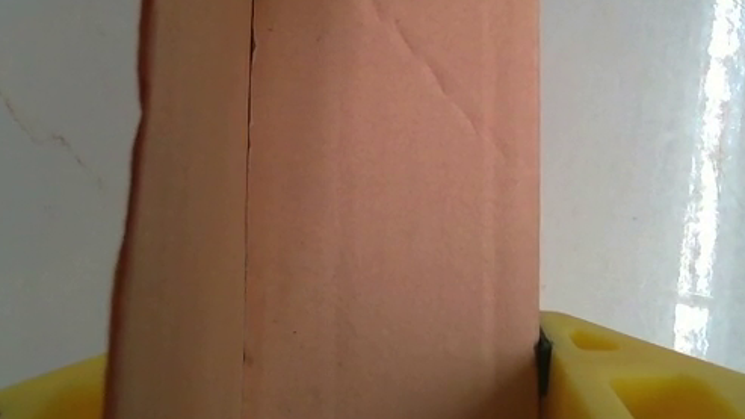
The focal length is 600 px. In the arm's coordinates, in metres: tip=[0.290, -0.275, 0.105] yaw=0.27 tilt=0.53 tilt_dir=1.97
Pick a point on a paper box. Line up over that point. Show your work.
Paper box: at (390, 186)
Spot straight below the gripper: (385, 346)
Error right in the picture ≈ 0.003 m
Error up in the picture ≈ 0.025 m
Picture right, in the arm's axes = (cos(yaw), sin(yaw)) = (cos(0.27), sin(0.27)) = (0.964, 0.267)
Picture up, in the arm's axes = (-sin(yaw), cos(yaw)) = (-0.267, 0.964)
Move = error right · picture right + error up · picture up = 0.003 · (0.964, 0.267) + 0.025 · (-0.267, 0.964) = (-0.004, 0.025) m
Goal = tip + move = (0.290, -0.275) + (-0.004, 0.025) = (0.286, -0.250) m
Length of the move = √((-0.004)² + 0.025²) = 0.025 m
Lined up before moving (within 0.02 m)? 0.025 ≥ 0.02, so no
